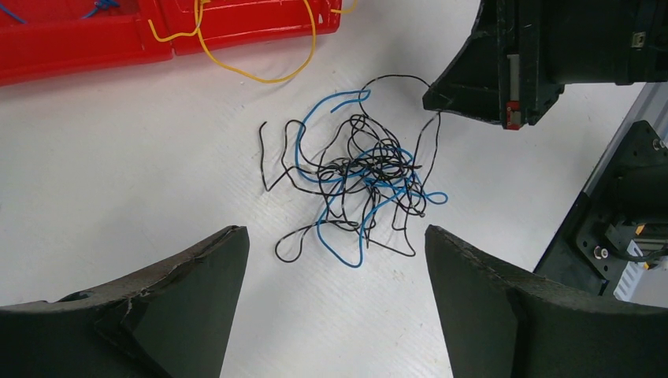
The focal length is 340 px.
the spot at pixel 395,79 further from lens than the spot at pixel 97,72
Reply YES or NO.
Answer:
YES
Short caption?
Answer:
Tangled wires on a white table
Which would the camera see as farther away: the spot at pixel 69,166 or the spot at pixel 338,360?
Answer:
the spot at pixel 338,360
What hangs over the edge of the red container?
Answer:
A yellow wire hangs over the edge of the red container.
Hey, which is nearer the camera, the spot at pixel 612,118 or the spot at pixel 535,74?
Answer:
the spot at pixel 535,74
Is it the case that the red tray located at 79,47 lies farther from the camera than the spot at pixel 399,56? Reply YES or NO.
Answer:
NO
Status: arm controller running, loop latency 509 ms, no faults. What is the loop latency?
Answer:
The loop latency is 509 ms.
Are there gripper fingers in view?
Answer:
Yes, dark gripper fingers reach in from the bottom of the photo.
